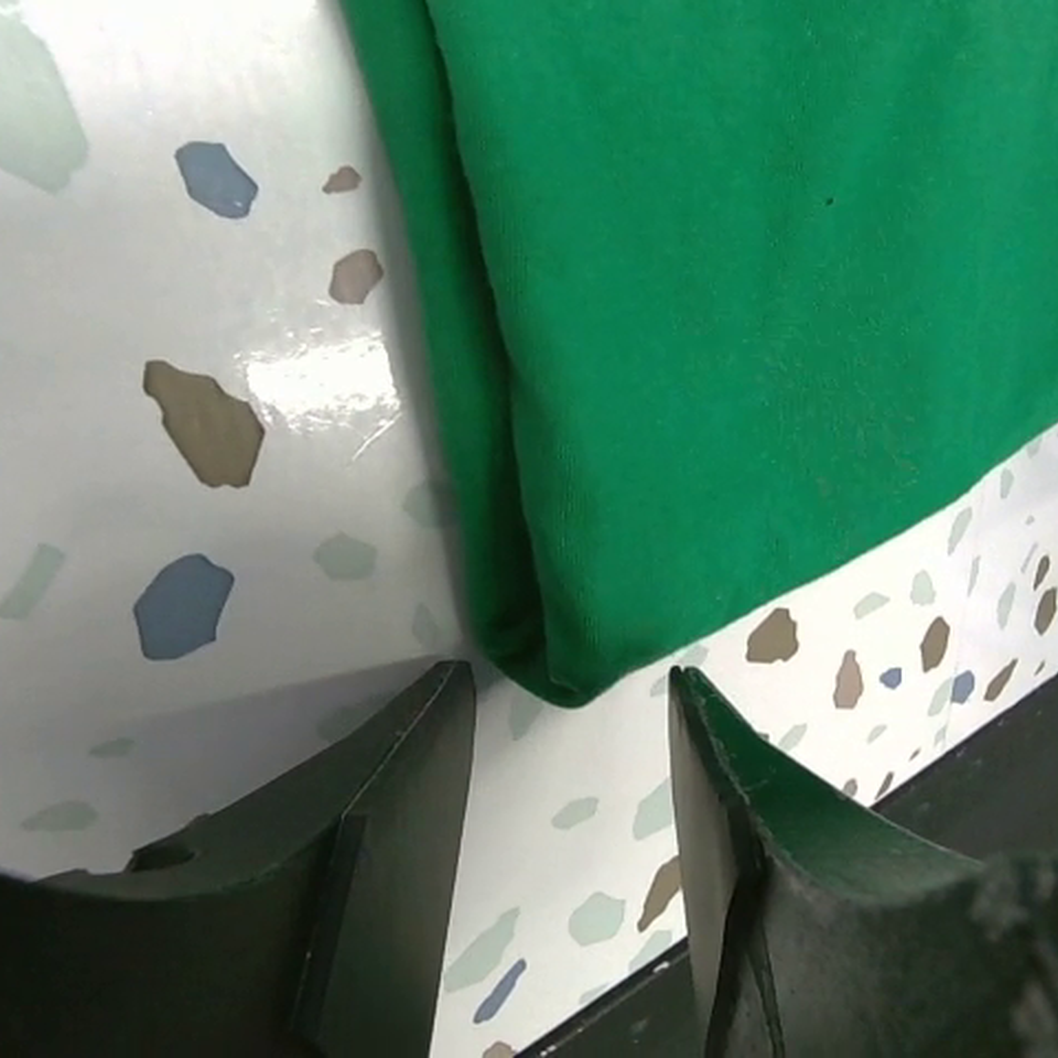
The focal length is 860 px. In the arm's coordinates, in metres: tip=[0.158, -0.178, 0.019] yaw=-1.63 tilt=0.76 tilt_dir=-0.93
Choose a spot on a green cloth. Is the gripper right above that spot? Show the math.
Green cloth: pixel (770, 265)
Going straight down, the gripper lands at: (568, 678)
Gap right in the image ≈ 0.045 m
Gap up in the image ≈ 0.066 m
Image right, in the arm's axes = (cos(yaw), sin(yaw)) = (cos(-1.63), sin(-1.63)) = (-0.059, -0.998)
Image up, in the arm's axes = (-sin(yaw), cos(yaw)) = (0.998, -0.059)
Move = gap right × image right + gap up × image up = 0.045 × (-0.059, -0.998) + 0.066 × (0.998, -0.059) = (0.063, -0.049) m
New position = tip + move = (0.158, -0.178) + (0.063, -0.049) = (0.221, -0.227) m
Length of the move = √(0.063² + (-0.049)²) = 0.080 m
Lined up (within 0.02 m)? 0.080 ≥ 0.02, so no
